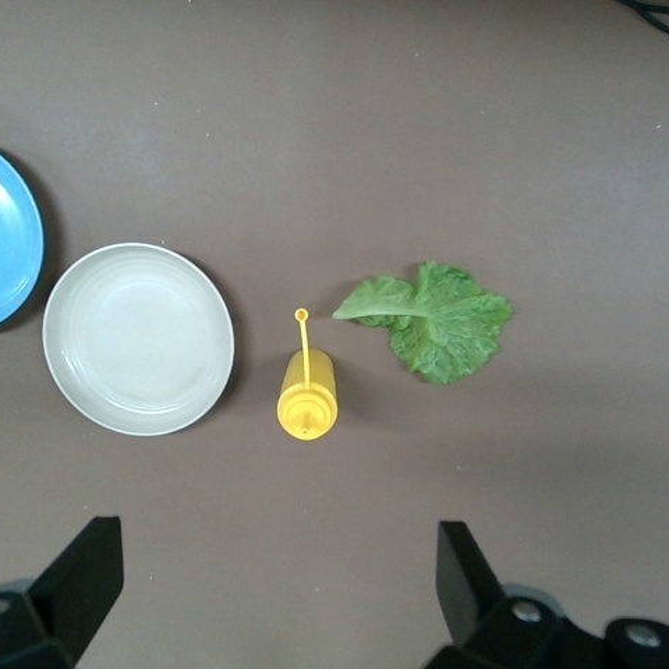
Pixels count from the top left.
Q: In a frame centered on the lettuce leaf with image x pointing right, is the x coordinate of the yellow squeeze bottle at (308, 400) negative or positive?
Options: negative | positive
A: negative
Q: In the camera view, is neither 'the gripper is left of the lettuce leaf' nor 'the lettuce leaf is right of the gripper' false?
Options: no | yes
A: yes
